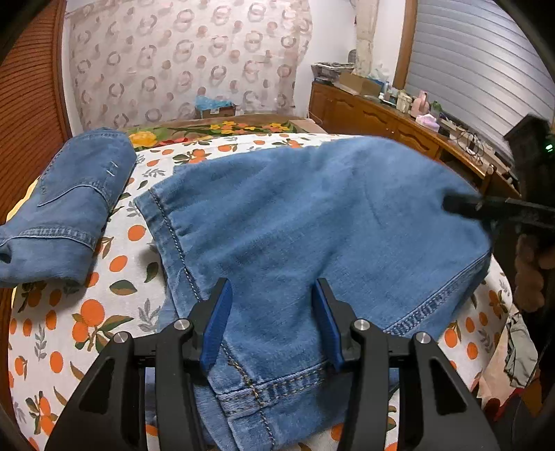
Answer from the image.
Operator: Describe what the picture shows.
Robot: Dark gripper fingers reach toward blue denim clothing spread on a floral-covered bed, with a wooden cabinet holding various items and a window with blinds in the background.
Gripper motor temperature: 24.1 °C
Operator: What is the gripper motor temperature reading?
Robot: The gripper motor temperature is 24.1 °C.
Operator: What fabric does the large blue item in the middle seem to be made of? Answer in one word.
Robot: Denim
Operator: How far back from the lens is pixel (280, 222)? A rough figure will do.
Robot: 133 millimetres.
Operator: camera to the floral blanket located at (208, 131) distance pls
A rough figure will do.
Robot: 1065 millimetres.
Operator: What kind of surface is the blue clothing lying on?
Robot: It is lying on a bed covered with a white cloth with an orange and green floral print.
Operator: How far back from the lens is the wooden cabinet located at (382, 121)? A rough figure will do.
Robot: 1283 millimetres.
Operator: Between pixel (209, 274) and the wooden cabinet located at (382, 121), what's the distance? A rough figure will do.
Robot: 1681 millimetres.
